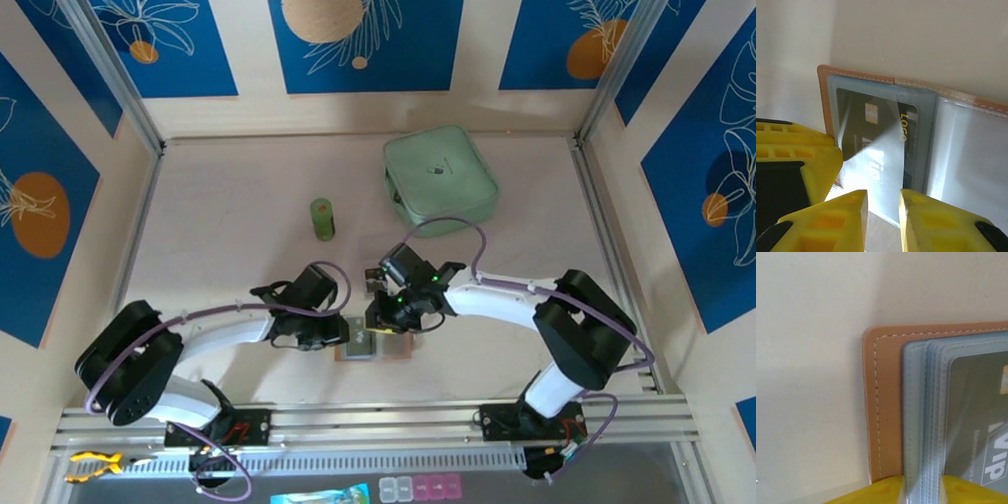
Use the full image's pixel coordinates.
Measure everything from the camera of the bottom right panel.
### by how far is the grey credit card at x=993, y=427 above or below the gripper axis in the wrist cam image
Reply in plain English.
Just 18 mm up.

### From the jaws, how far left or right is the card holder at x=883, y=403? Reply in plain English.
My estimate is 13 mm left.

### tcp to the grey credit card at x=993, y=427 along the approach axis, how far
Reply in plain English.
Close to 14 mm.

